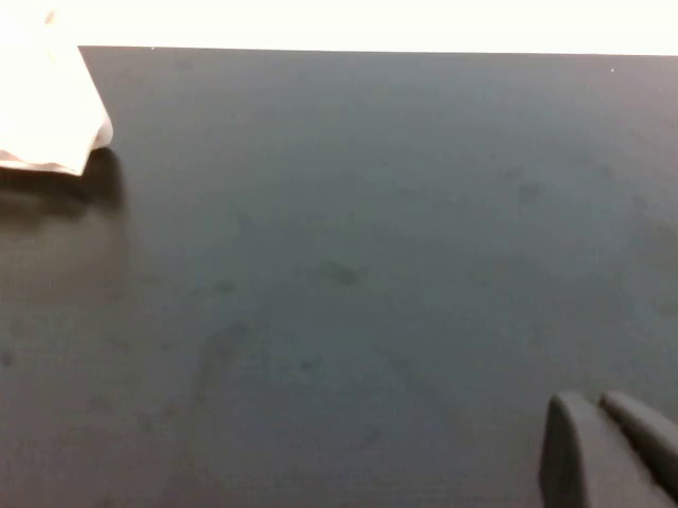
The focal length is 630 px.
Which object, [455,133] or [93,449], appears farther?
[455,133]

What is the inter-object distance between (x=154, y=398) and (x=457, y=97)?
0.304 metres

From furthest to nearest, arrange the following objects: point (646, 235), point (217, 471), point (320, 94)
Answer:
point (320, 94) → point (646, 235) → point (217, 471)

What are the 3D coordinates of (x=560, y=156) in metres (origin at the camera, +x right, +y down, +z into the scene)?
(0.142, -0.065, 0.393)

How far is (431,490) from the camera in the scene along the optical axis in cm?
22.3

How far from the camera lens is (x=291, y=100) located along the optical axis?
0.442 metres

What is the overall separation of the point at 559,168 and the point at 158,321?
0.247 metres

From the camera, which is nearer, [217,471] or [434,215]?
[217,471]

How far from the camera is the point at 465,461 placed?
232 mm

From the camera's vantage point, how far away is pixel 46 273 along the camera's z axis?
1.030 feet

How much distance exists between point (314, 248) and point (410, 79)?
8.06 inches

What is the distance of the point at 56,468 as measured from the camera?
0.231 m

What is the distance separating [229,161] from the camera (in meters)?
0.384

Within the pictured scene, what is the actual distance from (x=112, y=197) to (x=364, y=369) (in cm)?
18.2

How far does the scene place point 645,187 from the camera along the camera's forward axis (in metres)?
0.368

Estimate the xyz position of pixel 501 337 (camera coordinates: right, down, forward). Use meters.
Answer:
(0.073, 0.032, 0.272)

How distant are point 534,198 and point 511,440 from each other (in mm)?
163

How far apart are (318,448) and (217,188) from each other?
0.183 metres

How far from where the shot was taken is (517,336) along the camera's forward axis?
0.894ft

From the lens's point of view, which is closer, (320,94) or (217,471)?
(217,471)

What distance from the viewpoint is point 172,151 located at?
0.387 m

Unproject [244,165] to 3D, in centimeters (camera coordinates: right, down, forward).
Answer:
(-5.2, -5.8, 38.4)

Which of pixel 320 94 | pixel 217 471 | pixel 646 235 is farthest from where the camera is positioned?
pixel 320 94
